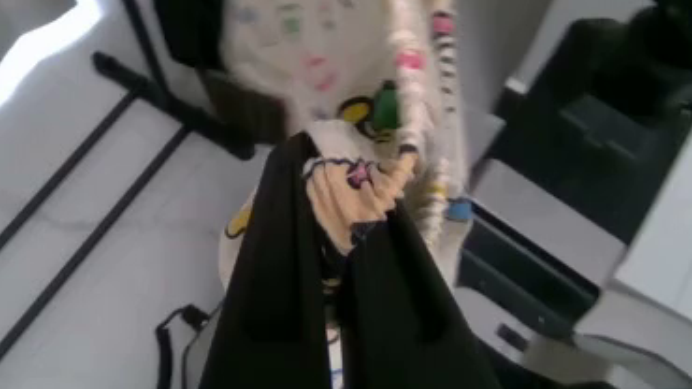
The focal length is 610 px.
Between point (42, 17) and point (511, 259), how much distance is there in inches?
44.60

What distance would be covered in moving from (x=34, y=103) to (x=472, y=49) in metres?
0.90

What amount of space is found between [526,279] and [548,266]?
0.073 ft

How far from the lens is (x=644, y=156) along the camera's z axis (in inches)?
24.30

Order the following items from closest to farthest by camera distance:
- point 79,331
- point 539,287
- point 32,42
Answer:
point 539,287
point 79,331
point 32,42

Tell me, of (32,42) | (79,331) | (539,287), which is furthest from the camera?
(32,42)

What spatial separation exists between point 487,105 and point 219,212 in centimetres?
55.3

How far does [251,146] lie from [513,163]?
61.2cm

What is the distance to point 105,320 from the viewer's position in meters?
0.98

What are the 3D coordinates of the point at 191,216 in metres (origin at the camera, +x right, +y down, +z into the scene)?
(-0.278, 0.039, 1.070)

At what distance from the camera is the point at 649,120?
2.041 ft

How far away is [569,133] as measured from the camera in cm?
62.4

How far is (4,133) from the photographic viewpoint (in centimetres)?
111.2

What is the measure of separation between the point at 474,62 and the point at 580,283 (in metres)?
0.78

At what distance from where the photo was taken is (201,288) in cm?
101.8

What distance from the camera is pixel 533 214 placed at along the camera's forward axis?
582mm

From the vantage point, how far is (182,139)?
1125 mm

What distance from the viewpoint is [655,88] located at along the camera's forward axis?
22.93 inches

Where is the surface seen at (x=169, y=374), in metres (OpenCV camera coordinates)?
(-0.277, 0.283, 0.936)

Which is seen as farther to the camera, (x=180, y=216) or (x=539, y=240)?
(x=180, y=216)

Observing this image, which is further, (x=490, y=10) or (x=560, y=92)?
(x=490, y=10)

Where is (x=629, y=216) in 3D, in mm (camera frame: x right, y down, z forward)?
(254, 19, 592)

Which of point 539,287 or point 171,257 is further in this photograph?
point 171,257
